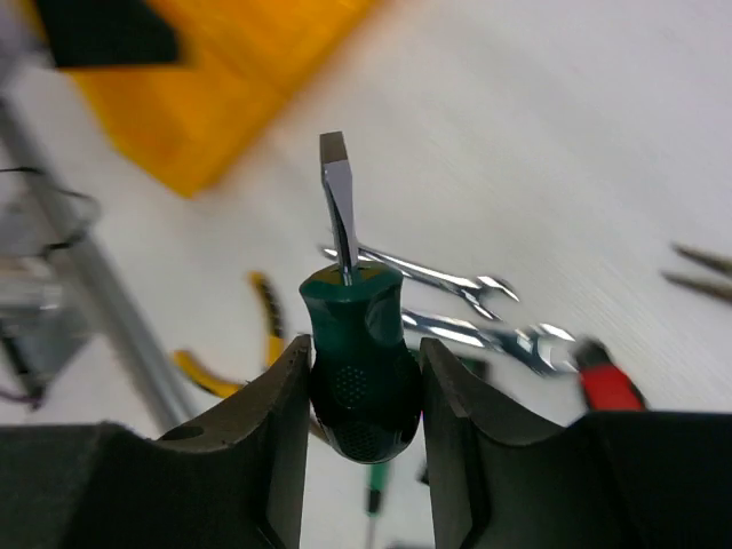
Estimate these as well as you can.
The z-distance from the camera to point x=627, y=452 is 3.3 cm.
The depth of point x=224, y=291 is 37.9 cm.
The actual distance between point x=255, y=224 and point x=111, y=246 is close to 16.4 cm.
